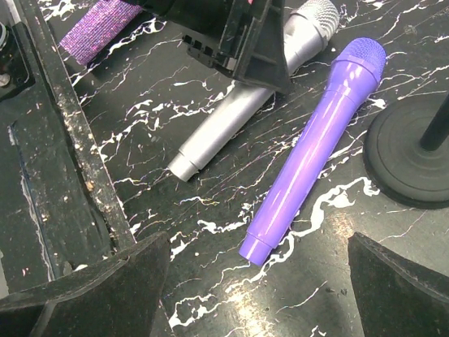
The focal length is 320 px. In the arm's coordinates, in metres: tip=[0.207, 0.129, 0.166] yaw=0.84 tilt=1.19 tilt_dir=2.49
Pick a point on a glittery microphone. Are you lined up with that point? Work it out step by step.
Glittery microphone: pixel (109, 16)
Where the gripper would land if it went straight down: (290, 270)
Offset right in the picture: about -0.213 m
Offset up in the picture: about 0.308 m
Picture right, in the arm's axes = (cos(yaw), sin(yaw)) = (cos(0.84), sin(0.84)) = (0.667, 0.745)
Picture up, in the arm's axes = (-sin(yaw), cos(yaw)) = (-0.745, 0.667)
Move = offset right * picture right + offset up * picture up = -0.213 * (0.667, 0.745) + 0.308 * (-0.745, 0.667) = (-0.372, 0.047) m
Target = tip + move = (0.207, 0.129) + (-0.372, 0.047) = (-0.165, 0.176) m
Distance to move = sqrt((-0.372)^2 + 0.047^2) = 0.375 m
Lined up (within 0.02 m)? 0.375 >= 0.02, so no
